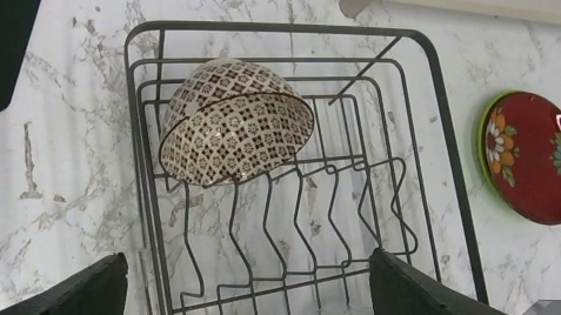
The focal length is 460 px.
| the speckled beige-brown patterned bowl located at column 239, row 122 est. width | 106 millimetres |
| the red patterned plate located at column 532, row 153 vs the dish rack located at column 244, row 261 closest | the dish rack |
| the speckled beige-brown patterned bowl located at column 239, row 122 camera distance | 313 millimetres |
